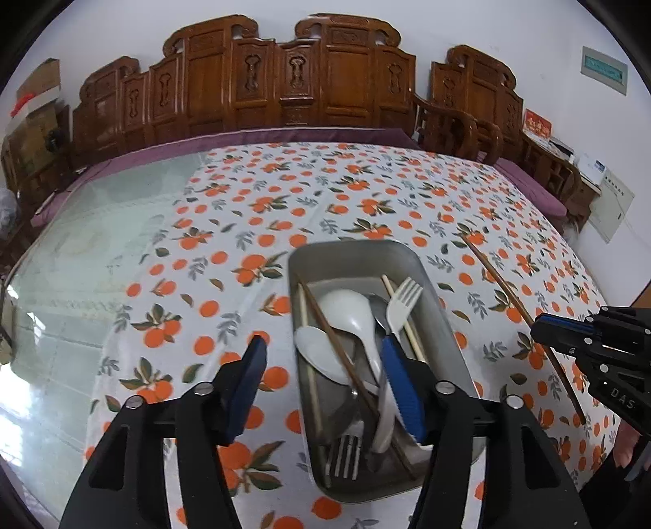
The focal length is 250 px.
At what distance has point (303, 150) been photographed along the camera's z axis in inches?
20.84

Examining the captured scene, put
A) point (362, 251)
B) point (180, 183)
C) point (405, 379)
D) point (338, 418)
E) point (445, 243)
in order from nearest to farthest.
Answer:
point (405, 379), point (338, 418), point (362, 251), point (445, 243), point (180, 183)

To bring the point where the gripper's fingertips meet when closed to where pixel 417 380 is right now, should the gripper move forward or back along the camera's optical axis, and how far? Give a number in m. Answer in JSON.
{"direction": "back", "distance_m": 0.049}

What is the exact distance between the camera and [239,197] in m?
0.380

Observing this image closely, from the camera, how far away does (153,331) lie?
0.698 feet

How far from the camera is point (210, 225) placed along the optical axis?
32.9cm

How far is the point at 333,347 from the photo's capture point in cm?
19.9

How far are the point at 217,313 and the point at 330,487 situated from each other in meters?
0.192

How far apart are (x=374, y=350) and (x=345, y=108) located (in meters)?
1.207

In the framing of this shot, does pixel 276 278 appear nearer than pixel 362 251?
No

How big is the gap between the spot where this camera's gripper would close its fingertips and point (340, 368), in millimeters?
73

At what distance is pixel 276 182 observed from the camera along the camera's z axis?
0.417 m

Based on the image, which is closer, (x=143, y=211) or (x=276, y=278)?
(x=276, y=278)

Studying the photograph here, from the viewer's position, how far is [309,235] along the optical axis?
318 millimetres

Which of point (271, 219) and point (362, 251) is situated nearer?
point (362, 251)

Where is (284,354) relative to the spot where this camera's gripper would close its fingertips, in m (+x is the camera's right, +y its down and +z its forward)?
(-0.036, 0.034, 0.083)

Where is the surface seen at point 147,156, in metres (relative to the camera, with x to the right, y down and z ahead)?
(-0.853, -0.581, 0.873)

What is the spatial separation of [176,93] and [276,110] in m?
0.574

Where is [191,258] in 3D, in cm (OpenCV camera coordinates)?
(-16.9, -2.3, 28.5)

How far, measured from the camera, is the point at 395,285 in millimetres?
266

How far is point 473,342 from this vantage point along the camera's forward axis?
8.91 inches

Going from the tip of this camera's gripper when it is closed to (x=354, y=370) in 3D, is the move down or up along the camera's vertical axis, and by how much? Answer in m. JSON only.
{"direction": "down", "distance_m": 0.040}

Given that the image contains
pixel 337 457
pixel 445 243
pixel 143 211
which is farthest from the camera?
pixel 143 211

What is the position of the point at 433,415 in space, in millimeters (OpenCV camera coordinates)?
(35, 45, 67)

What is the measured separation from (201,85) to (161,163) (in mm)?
780

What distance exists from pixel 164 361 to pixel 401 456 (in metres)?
0.223

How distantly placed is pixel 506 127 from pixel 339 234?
157.3 cm
